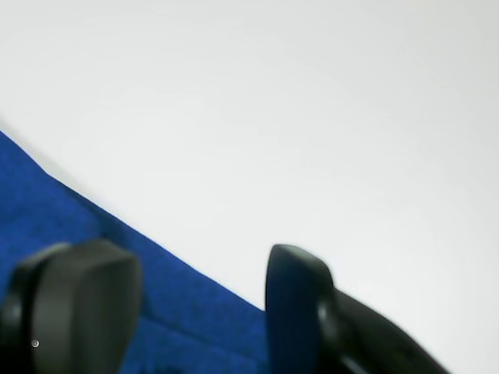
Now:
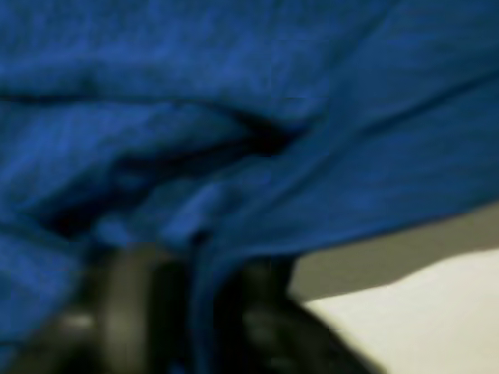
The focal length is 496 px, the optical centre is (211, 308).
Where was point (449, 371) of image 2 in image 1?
out of view
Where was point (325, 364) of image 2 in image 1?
on the gripper
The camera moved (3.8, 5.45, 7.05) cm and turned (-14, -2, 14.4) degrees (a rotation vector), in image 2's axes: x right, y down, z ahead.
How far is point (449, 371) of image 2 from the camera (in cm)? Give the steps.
Same point in image 1: out of view, so can't triangulate
Depth ≈ 12.9 cm
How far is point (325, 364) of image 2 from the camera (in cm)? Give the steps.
Same point in image 1: it moves with the camera, so can't triangulate
Depth ≈ 7.8 cm
